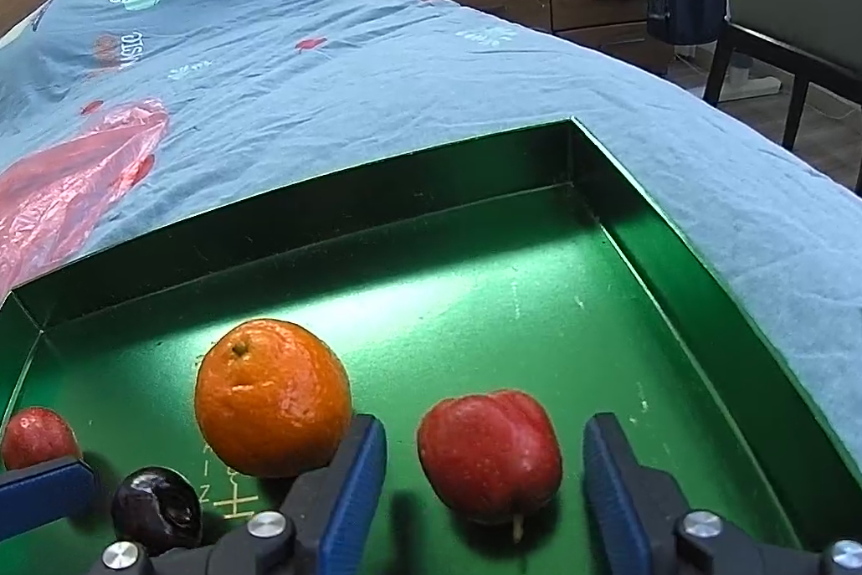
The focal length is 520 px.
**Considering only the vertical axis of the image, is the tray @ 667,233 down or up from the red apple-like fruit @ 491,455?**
up

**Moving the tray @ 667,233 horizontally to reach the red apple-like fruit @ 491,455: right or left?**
left

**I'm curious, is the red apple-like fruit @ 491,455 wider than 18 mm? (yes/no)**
yes

